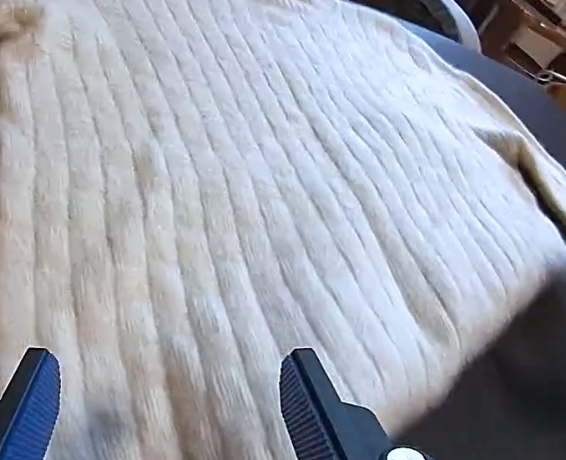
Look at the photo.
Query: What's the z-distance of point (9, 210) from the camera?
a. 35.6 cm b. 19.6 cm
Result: b. 19.6 cm
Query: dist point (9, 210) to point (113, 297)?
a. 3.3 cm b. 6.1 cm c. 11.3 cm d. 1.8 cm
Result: b. 6.1 cm
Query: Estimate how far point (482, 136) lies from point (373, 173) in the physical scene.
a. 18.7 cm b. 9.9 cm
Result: a. 18.7 cm
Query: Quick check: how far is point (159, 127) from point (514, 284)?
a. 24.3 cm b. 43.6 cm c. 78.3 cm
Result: a. 24.3 cm
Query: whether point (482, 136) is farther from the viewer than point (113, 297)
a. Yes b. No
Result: a. Yes
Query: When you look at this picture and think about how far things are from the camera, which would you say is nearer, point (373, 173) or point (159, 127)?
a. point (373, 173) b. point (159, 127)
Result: b. point (159, 127)
